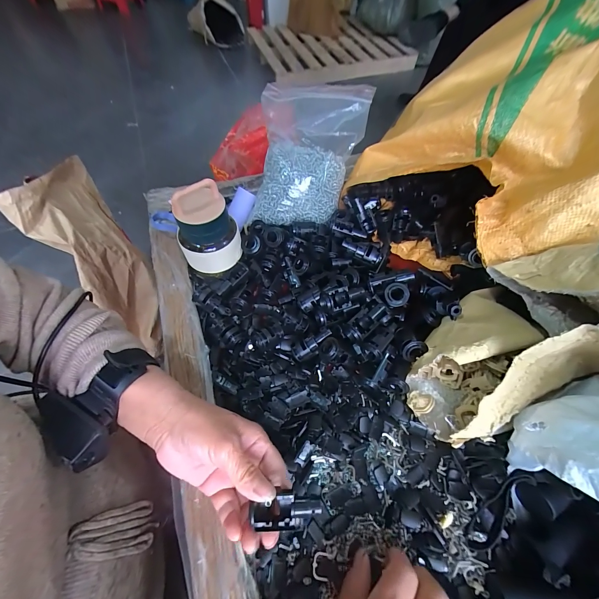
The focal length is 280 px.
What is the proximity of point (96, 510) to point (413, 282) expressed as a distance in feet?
1.392

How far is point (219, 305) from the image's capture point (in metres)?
0.353

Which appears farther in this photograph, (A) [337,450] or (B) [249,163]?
(B) [249,163]

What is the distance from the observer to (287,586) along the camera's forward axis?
23.9 cm

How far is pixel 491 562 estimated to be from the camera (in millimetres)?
246

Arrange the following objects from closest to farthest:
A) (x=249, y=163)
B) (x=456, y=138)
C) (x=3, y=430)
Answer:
(x=3, y=430), (x=456, y=138), (x=249, y=163)

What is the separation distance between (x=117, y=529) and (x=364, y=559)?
0.229 metres

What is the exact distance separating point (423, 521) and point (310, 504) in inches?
4.88

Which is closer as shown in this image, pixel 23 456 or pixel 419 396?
pixel 23 456

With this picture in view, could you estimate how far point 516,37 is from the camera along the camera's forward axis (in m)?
0.347

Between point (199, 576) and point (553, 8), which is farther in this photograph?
point (553, 8)

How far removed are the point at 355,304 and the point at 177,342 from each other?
22.0cm

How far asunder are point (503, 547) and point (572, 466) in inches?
4.37

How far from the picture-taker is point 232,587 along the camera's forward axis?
229mm

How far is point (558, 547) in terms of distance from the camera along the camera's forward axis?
23.0 centimetres

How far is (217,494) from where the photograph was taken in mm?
229

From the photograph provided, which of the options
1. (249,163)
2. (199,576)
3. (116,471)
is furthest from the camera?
(249,163)

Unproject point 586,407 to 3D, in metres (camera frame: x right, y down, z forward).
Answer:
(0.233, 0.087, 0.225)

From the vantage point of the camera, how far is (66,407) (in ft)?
0.756

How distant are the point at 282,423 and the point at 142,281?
0.753m

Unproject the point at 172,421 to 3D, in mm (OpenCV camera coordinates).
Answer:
(-101, 97, 221)

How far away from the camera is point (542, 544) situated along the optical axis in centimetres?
22.6

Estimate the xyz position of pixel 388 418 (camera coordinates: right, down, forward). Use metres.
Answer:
(0.097, 0.129, 0.303)
